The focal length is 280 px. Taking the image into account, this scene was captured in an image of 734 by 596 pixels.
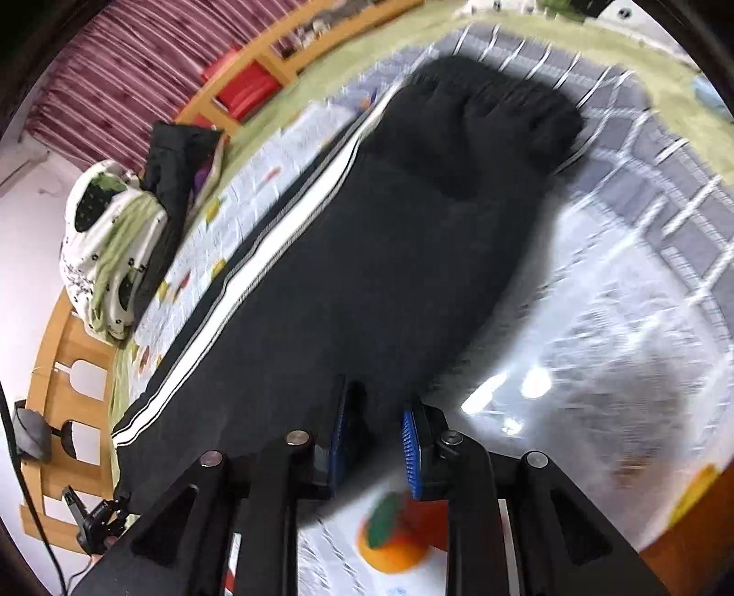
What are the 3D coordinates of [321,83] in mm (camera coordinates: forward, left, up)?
(554, 133, 598)

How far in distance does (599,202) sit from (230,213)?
1.708 feet

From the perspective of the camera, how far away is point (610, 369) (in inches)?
3.45

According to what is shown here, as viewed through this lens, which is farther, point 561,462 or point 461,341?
point 461,341

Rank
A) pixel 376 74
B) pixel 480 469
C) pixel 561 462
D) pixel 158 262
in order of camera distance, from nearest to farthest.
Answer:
pixel 480 469 < pixel 561 462 < pixel 376 74 < pixel 158 262

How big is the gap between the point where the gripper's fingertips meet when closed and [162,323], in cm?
55.4

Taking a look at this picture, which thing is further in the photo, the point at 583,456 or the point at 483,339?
the point at 483,339

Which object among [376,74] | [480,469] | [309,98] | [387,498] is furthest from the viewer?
[309,98]

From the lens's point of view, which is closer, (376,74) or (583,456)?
(583,456)

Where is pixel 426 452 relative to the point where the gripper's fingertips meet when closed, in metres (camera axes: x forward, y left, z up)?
(-0.053, -0.015, -0.005)

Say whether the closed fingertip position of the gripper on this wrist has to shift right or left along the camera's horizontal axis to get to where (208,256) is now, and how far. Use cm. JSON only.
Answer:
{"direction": "left", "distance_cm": 27.3}

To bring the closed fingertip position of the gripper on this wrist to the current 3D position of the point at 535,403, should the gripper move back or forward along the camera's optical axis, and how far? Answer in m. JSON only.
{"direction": "back", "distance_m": 0.026}

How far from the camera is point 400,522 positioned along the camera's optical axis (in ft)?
0.369

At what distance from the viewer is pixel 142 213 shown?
1.774 ft

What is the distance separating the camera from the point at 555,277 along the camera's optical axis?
11.8 cm

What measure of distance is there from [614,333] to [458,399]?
80 mm

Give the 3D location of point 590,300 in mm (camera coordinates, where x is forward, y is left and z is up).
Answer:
(103, -101, 5)

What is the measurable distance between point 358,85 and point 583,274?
0.494 m

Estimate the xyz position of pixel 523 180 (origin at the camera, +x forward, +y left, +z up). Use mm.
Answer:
(128, -83, 73)

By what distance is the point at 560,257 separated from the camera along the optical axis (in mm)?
119

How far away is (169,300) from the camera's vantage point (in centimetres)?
48.6

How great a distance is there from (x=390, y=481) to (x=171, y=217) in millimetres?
800

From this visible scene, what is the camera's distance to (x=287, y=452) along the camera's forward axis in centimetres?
7.3

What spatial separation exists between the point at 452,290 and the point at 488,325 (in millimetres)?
25

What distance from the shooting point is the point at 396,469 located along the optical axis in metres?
0.125

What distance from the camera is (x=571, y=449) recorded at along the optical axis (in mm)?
86

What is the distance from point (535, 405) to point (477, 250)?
7.7 cm
